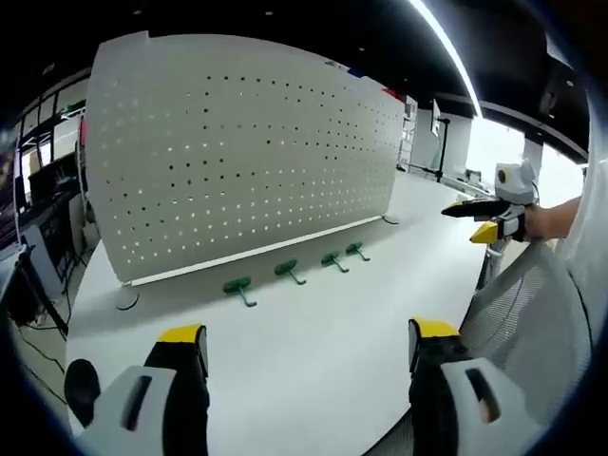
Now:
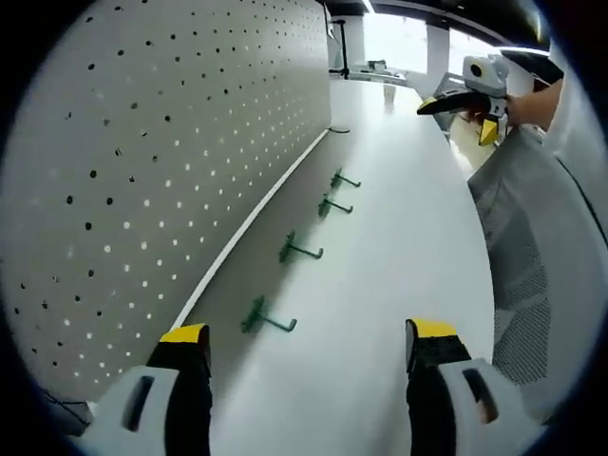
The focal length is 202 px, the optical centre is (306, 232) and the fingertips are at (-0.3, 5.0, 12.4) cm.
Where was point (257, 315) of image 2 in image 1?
[238, 288]
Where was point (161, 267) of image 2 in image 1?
[208, 229]
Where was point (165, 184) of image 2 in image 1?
[236, 191]
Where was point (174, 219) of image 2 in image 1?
[231, 211]
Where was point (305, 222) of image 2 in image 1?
[308, 263]
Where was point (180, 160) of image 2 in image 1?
[251, 183]
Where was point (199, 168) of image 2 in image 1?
[259, 194]
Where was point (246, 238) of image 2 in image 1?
[264, 254]
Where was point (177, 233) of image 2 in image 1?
[228, 219]
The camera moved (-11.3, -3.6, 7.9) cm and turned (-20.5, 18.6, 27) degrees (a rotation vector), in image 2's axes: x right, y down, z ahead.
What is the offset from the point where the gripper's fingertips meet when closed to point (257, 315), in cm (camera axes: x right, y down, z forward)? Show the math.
In image 1: (238, 288)
Lens distortion: small
With the camera's turn undone = (238, 288) rotated by (20.5, -18.6, -27) degrees = (184, 262)
Parallax in x = 184 - 257 = -73 px
Pixels from centre = 184 - 306 = -122 px
Depth = (focal length × move right - pixels from centre × move ahead) / parallax = (202 × (-11.3) - (-122) × 7.9) / (-73) = (-2282.6 - (-963.8)) / (-73) = -1318.8 / (-73) = 18.1 cm
Right of the camera ≈ -4.8 cm
Down from the camera ≈ 8.1 cm
From the fingertips = (right, down, depth) - fingertips = (-4.8, 8.1, 18.1) - (-0.3, 5.0, 12.4) = (-4.5, 3.1, 5.7) cm
Between the fingers? no
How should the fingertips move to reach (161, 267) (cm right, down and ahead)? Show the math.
In image 1: (208, 229)
Lens distortion: too large to triangulate
Depth by eye ≈ 15.3 cm
Right of the camera ≈ -13.9 cm
Down from the camera ≈ 3.3 cm
From the fingertips = (right, down, depth) - fingertips = (-13.9, 3.3, 15.3) - (-0.3, 5.0, 12.4) = (-13.6, -1.7, 2.9) cm
Between the fingers? no
